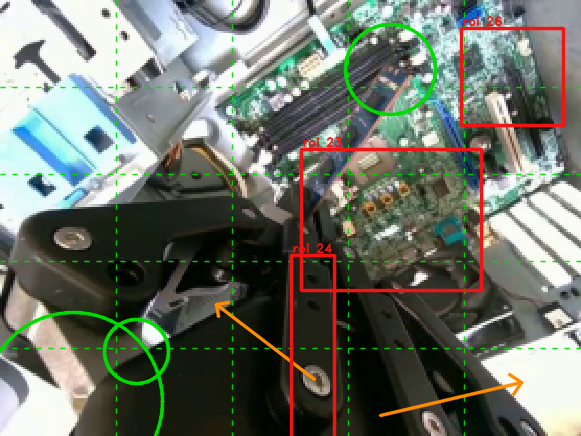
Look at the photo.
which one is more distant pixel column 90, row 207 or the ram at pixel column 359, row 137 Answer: the ram at pixel column 359, row 137
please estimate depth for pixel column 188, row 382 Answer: 0.059 meters
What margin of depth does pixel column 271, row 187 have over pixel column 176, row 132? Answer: 0.155 meters
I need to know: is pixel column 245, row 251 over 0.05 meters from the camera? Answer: yes
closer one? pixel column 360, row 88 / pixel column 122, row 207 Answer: pixel column 122, row 207
